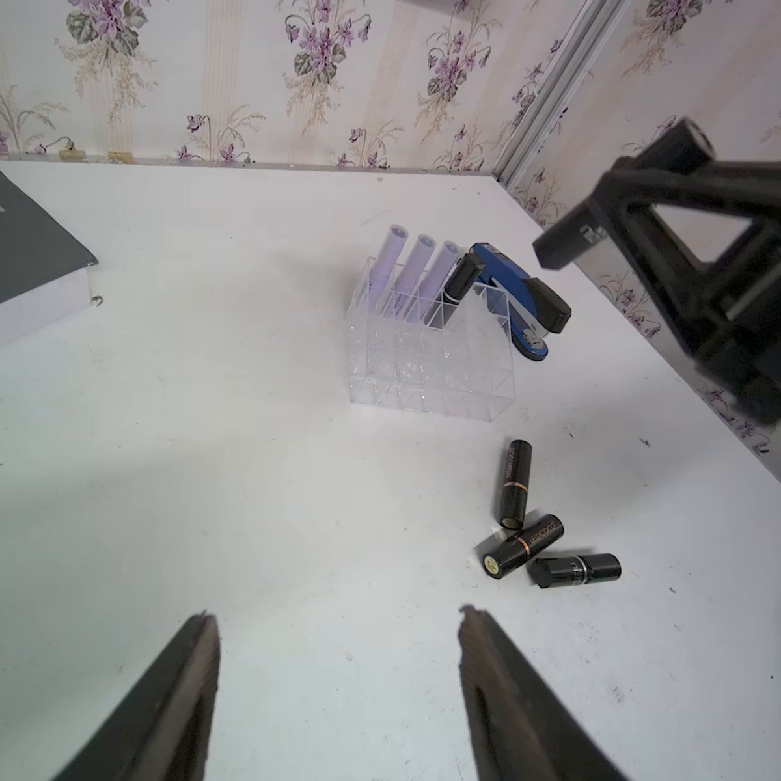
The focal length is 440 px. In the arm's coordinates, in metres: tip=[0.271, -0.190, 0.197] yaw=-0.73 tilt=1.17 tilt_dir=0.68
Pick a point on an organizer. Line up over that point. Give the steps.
Organizer: pixel (422, 367)
Spot straight below the gripper: (219, 706)
Gap right in the image ≈ 0.152 m
Gap up in the image ≈ 0.259 m
Image right, in the arm's axes = (cos(yaw), sin(yaw)) = (cos(-0.73), sin(-0.73)) = (0.745, -0.667)
Image up, in the arm's axes = (-sin(yaw), cos(yaw)) = (0.667, 0.745)
Move = gap right × image right + gap up × image up = 0.152 × (0.745, -0.667) + 0.259 × (0.667, 0.745) = (0.286, 0.092) m
Target = tip + move = (0.271, -0.190) + (0.286, 0.092) = (0.557, -0.098) m
Length of the move = √(0.286² + 0.092²) = 0.300 m
Lined up before moving (within 0.02 m)? 0.300 ≥ 0.02, so no
